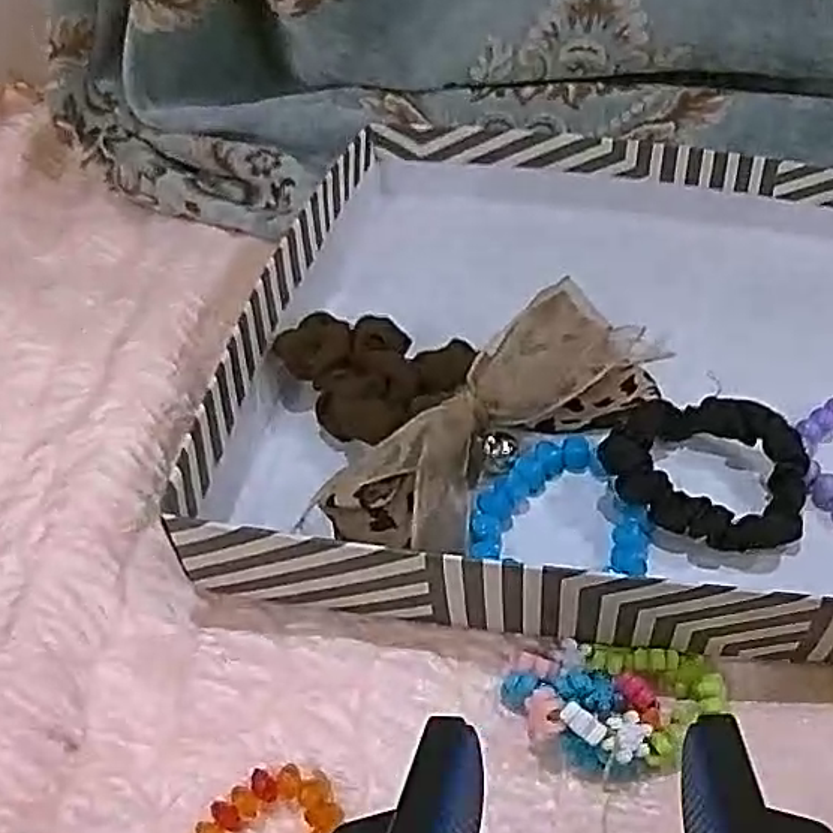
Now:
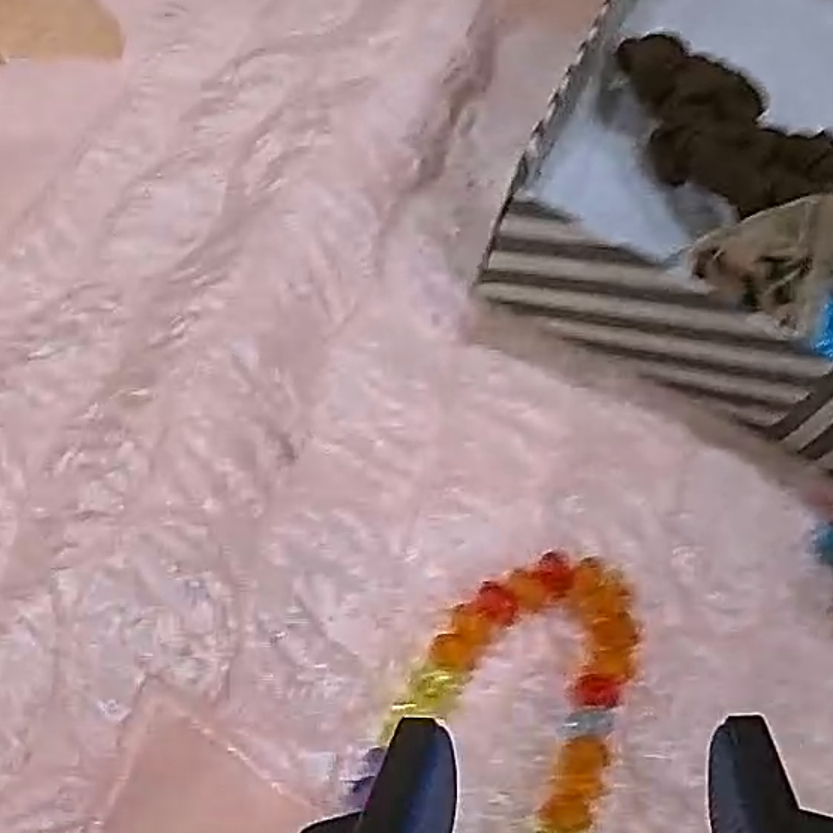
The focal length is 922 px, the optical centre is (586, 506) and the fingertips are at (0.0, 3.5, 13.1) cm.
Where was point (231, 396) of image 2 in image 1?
[22, 718]
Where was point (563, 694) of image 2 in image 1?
out of view
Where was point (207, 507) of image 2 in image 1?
[16, 796]
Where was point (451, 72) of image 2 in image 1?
[163, 415]
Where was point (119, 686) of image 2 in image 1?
out of view
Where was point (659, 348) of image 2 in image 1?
[325, 587]
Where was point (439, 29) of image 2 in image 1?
[149, 381]
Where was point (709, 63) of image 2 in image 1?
[343, 327]
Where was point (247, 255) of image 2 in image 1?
[22, 616]
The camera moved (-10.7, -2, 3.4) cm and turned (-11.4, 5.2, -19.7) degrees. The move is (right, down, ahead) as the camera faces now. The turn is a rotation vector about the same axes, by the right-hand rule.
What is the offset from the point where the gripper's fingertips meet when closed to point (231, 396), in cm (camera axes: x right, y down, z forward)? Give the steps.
In image 1: (22, 718)
Lens distortion: too large to triangulate
Depth ~ 16.2 cm
Right of the camera ~ -6.6 cm
Down from the camera ~ -2.0 cm
Offset = (right, down, depth) - fingertips = (-6.6, -2.0, 16.2) - (0.0, 3.5, 13.1) = (-6.6, -5.5, 3.1) cm
Would closing now pinch that exact spot? no
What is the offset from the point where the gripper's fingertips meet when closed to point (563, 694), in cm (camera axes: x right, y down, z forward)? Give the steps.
In image 1: out of view, so can't triangulate
Depth ~ 17.3 cm
Right of the camera = (x - centre x) * depth / focal length = (563 - 586) * 17.3 / 922 = -0.4 cm
Down from the camera = (y - centre y) * depth / focal length = (694 - 506) * 17.3 / 922 = 3.5 cm
Offset = (right, down, depth) - fingertips = (-0.4, 3.5, 17.3) - (0.0, 3.5, 13.1) = (-0.4, 0.0, 4.2) cm
Would closing now pinch that exact spot? no
